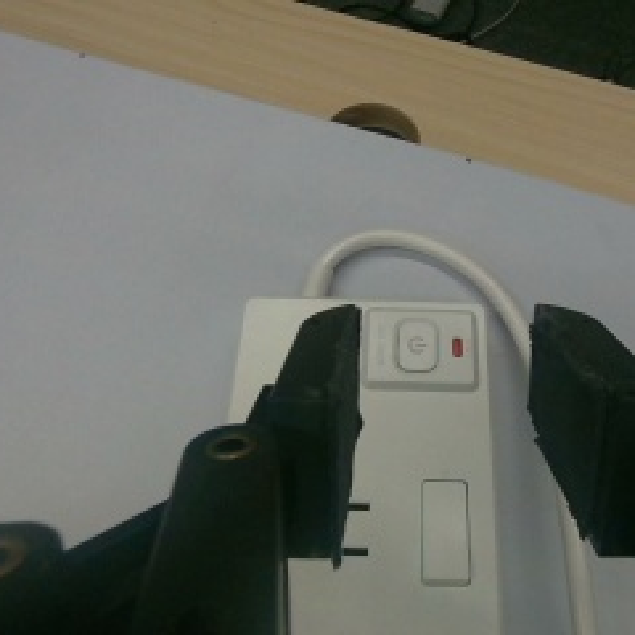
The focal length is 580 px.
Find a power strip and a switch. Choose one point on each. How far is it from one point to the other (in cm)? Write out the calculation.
Power strip: pixel (419, 530), depth ≈ 16.9 cm
Switch: pixel (419, 347), depth ≈ 19.1 cm
Offset in the image plane ≈ 5.2 cm
Depth offset = 19.1 − 16.9 = 2.2 cm
Total distance = √(offset in the image plane² + depth offset²) = √(5.2² + 2.2²) = 5.6 cm
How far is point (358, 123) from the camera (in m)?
0.302
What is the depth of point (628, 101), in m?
0.306
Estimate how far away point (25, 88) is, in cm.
27.5
